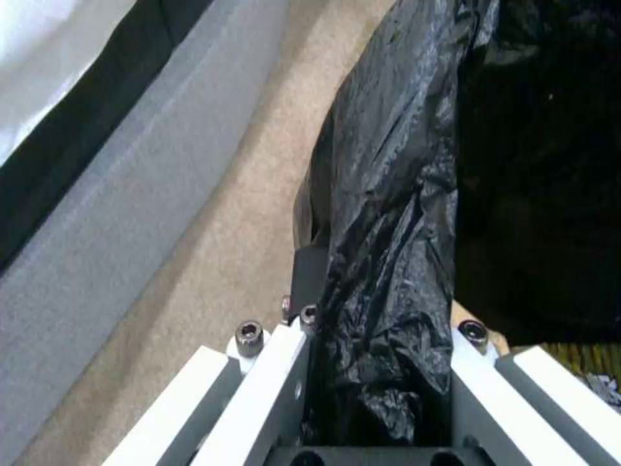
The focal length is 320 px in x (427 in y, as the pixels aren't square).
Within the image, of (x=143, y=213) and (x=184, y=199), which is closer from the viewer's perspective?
(x=143, y=213)

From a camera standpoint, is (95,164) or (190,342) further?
(190,342)

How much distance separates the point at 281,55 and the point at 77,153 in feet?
1.640

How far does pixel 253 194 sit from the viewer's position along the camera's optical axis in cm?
56.1

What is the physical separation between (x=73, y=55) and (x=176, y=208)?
0.822ft

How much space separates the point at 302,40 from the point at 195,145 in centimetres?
40.4

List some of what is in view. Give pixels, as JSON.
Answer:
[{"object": "black bag", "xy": [388, 214]}]

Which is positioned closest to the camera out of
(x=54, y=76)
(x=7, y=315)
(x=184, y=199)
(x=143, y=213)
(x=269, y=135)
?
(x=54, y=76)

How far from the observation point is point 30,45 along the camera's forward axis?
0.641 feet

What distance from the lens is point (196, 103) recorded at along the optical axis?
17.12 inches

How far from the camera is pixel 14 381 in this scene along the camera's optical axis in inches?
13.33

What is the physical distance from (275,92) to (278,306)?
361 millimetres

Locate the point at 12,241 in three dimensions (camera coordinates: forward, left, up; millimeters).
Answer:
(282, 270, -4)

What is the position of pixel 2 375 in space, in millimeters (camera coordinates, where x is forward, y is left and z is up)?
(323, 320, -108)

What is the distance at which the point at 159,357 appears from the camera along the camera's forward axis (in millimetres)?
443

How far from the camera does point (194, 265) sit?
50.2 cm

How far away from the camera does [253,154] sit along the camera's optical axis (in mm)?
597

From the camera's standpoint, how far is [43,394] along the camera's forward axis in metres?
0.380
